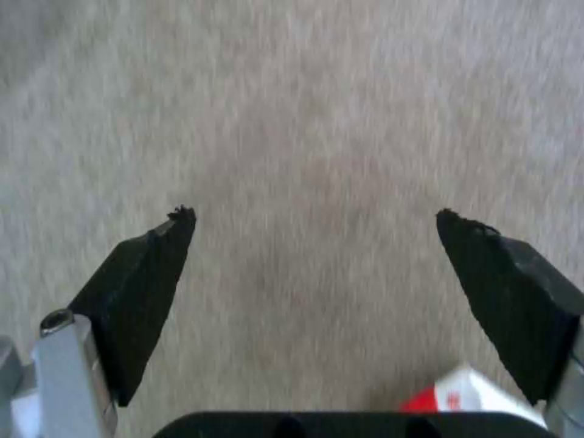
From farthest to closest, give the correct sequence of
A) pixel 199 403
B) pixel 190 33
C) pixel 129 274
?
pixel 190 33 > pixel 199 403 > pixel 129 274

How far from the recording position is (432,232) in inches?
8.56

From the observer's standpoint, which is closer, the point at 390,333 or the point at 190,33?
the point at 390,333

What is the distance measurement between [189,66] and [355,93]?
137 millimetres

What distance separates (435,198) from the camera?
22.2cm

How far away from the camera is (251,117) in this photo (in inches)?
9.27

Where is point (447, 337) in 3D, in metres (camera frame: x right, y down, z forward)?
(0.107, 0.061, 0.204)

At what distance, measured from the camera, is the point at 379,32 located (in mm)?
249

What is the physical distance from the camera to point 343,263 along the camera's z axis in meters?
0.214

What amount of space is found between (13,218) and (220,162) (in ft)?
0.518

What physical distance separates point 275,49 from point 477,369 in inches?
9.21

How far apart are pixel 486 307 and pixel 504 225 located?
0.155 m

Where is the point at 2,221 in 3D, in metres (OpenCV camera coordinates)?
(-0.218, 0.001, 0.222)

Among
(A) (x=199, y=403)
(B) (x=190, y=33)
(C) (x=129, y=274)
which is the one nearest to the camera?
(C) (x=129, y=274)

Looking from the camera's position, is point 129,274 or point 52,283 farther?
point 52,283

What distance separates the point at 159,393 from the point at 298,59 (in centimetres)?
21.5

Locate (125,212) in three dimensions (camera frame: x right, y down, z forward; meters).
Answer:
(-0.126, -0.004, 0.222)

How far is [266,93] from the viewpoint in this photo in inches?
9.42

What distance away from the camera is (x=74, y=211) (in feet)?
0.732

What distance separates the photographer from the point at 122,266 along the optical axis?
0.084 metres

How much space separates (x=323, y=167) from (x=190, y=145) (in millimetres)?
105

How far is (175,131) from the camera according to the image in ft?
0.768

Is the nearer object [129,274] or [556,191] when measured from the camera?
[129,274]
